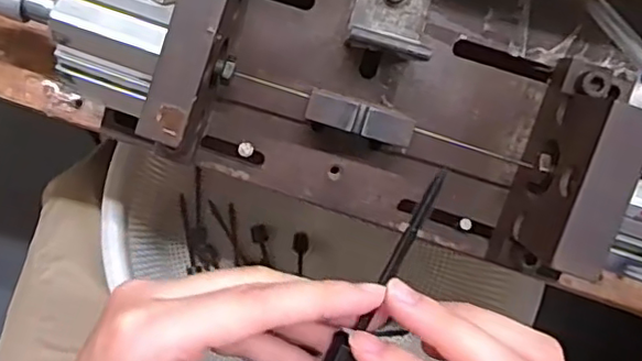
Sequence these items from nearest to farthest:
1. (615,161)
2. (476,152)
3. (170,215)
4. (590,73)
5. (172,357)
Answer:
(172,357) → (615,161) → (590,73) → (476,152) → (170,215)

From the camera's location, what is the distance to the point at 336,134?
12.90 inches

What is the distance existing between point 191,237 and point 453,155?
358 mm

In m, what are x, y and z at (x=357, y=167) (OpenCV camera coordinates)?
(0.017, -0.007, 0.330)

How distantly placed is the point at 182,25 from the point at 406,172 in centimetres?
14.1

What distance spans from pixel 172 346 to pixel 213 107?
0.478 feet

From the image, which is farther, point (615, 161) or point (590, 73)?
point (590, 73)

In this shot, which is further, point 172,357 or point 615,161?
point 615,161

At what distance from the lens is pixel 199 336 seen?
0.696 ft

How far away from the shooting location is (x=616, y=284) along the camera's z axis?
365 millimetres

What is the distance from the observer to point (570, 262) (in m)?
0.268

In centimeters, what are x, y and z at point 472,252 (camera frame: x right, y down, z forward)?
(7.5, 3.5, 33.8)

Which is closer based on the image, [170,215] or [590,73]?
[590,73]

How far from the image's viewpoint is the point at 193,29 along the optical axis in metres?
0.247

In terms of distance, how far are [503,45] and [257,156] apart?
0.135m

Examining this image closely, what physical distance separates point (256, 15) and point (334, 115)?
0.223 feet

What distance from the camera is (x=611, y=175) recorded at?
26.1 centimetres

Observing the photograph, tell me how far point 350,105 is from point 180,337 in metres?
0.134

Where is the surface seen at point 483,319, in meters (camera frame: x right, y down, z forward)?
(0.057, 0.049, 0.241)

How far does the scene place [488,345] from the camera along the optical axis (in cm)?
22.6

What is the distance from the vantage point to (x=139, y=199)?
0.622 meters

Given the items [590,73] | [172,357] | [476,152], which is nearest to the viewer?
[172,357]

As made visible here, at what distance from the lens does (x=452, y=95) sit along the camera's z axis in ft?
1.066
